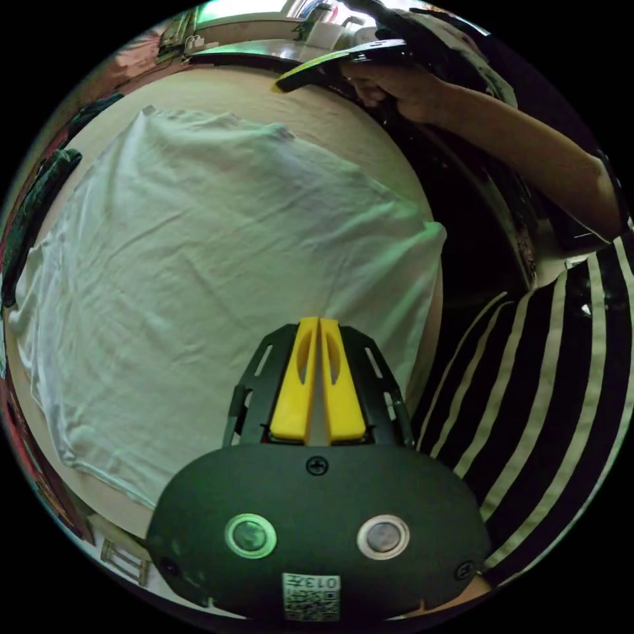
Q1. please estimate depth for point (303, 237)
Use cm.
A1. 18.7cm

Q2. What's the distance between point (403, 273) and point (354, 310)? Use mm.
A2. 94mm

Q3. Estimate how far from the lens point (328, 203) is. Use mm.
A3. 198mm

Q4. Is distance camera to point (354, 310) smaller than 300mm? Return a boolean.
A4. true

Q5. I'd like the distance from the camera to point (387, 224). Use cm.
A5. 22.5cm

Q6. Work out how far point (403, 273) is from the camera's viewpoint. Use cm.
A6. 23.0cm

